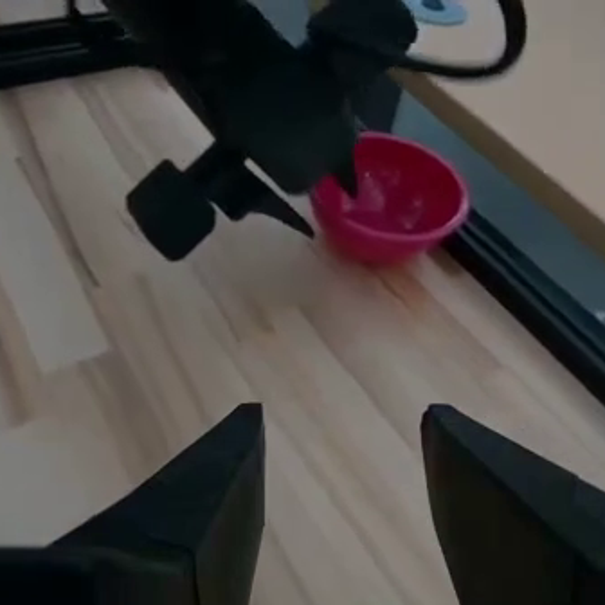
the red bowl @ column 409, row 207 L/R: Right
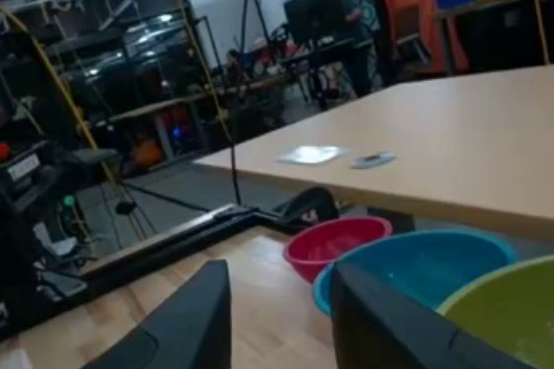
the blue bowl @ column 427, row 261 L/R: Right
